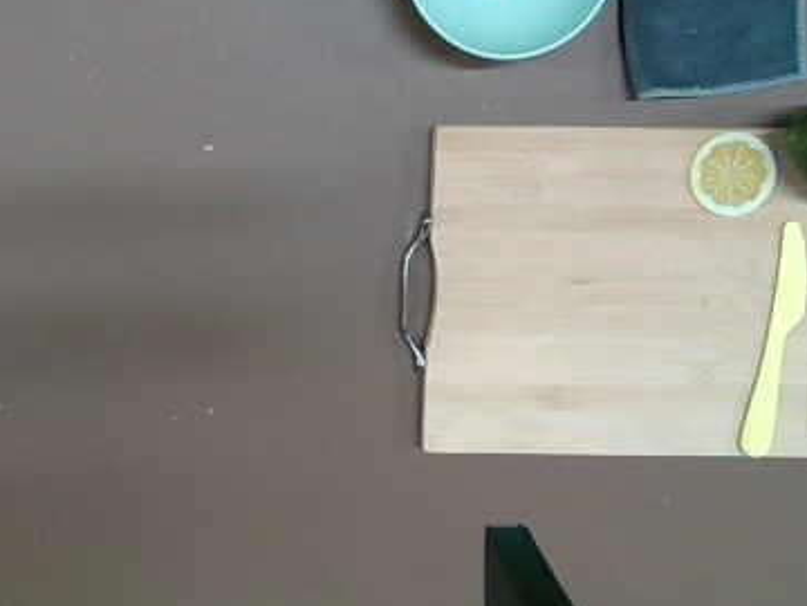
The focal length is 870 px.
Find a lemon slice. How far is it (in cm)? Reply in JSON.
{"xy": [736, 167], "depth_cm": 58.8}
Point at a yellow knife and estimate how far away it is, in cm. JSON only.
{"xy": [790, 295], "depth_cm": 60.5}
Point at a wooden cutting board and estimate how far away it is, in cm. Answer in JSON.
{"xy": [601, 306], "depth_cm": 61.0}
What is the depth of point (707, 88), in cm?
58.8
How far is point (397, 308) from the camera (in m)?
0.622
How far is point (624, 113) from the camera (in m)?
0.596
